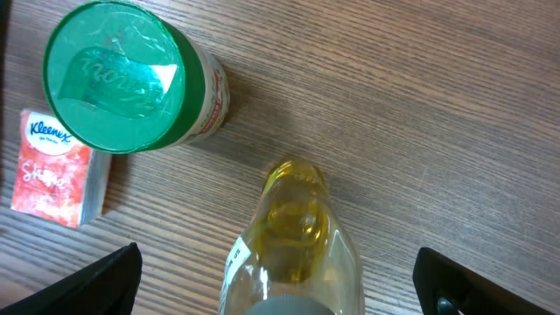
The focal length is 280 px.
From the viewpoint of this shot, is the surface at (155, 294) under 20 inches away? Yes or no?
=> Yes
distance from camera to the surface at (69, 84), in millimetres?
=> 124 millimetres
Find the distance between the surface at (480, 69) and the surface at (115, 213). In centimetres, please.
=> 29 centimetres
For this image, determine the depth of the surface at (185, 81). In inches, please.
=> 5 inches
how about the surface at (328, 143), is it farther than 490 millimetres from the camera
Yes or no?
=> No
